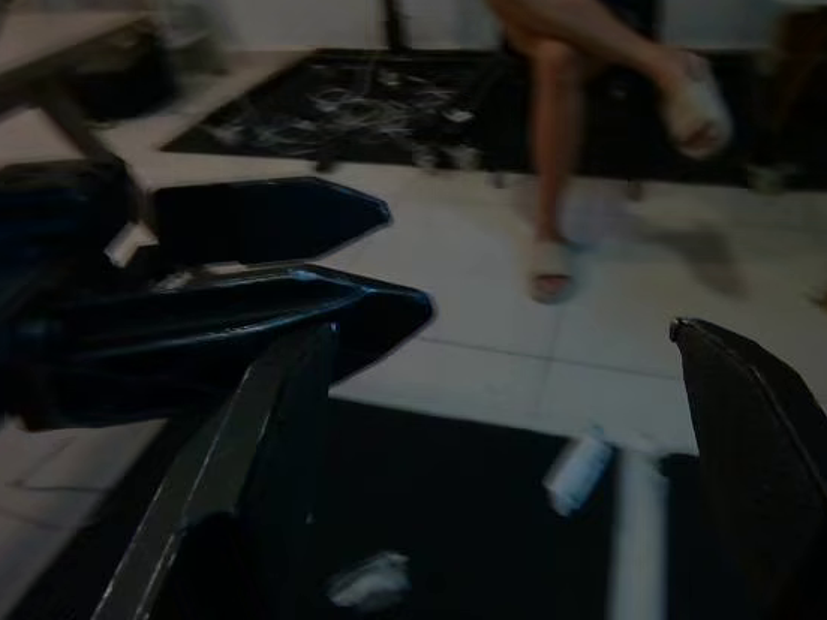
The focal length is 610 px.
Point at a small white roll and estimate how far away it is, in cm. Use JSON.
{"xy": [579, 469], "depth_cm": 95.2}
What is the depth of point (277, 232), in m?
0.19
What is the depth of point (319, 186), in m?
0.19
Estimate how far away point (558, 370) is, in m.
1.13
